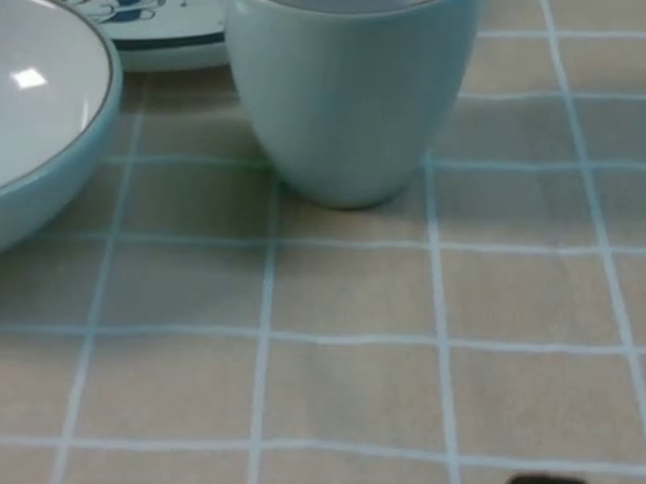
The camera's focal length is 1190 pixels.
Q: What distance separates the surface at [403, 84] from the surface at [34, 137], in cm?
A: Around 12.2 centimetres.
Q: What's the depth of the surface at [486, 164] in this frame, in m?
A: 0.388 metres, roughly.
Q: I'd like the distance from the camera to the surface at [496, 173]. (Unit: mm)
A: 384 millimetres, roughly.
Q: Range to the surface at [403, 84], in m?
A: 0.326 metres or so.
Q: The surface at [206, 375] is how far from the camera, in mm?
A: It's roughly 317 millimetres from the lens.
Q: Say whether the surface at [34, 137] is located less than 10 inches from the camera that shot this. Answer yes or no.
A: no
